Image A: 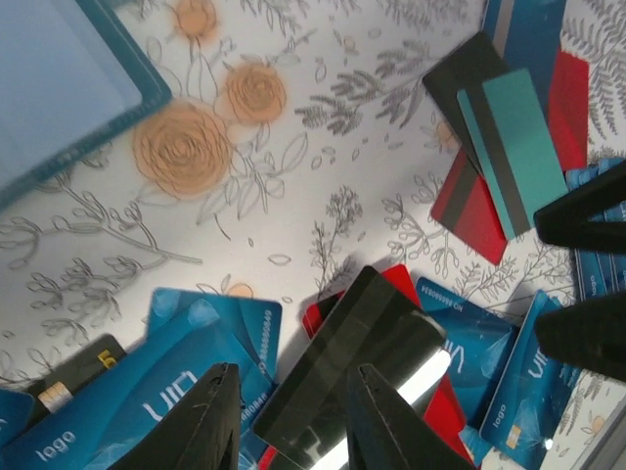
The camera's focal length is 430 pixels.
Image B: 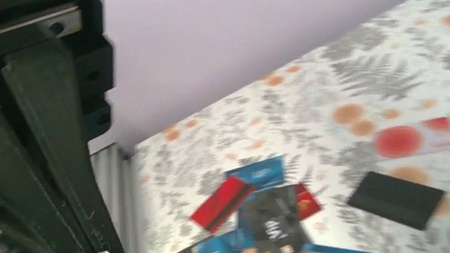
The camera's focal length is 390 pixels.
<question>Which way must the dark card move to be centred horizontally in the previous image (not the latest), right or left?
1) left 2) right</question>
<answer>2</answer>
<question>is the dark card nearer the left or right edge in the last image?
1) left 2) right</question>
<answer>2</answer>
